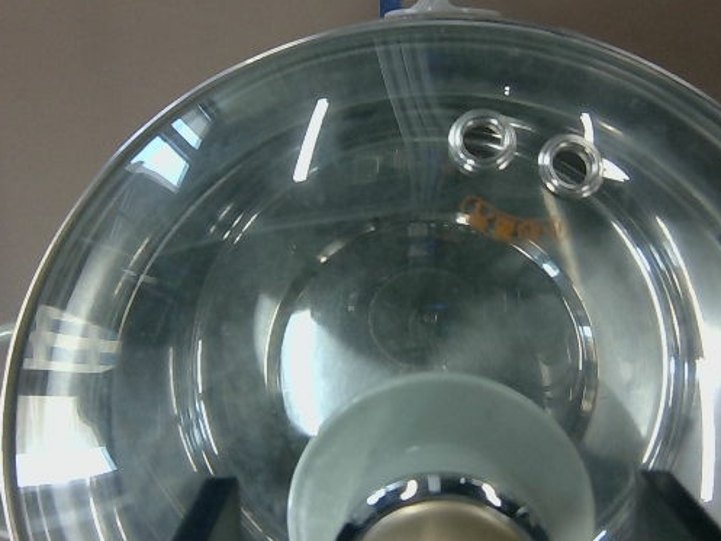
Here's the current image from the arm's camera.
the point at (x=511, y=248) camera distance: 26.7 cm
farther from lens, the point at (x=221, y=454) or the point at (x=505, y=527): the point at (x=221, y=454)
the point at (x=324, y=530) depth estimate: 14.7 cm
range offset the lid @ (x=393, y=258) behind the point at (x=182, y=211): 6.4 cm
the point at (x=543, y=360) depth estimate: 27.4 cm
viewer distance to the point at (x=116, y=255): 19.9 cm
